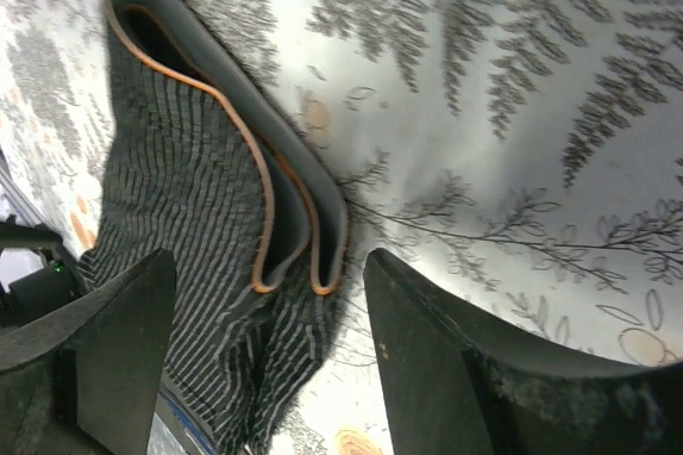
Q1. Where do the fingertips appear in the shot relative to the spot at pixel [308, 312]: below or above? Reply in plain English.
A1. The fingertips appear above the spot at pixel [308, 312] in the shot.

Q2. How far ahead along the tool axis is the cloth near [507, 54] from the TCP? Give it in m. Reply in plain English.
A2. The gripper's remaining advance to be level with the cloth near [507, 54] is 0.013 metres.

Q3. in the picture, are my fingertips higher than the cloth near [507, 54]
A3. No.

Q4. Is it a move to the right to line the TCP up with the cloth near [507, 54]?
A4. Yes

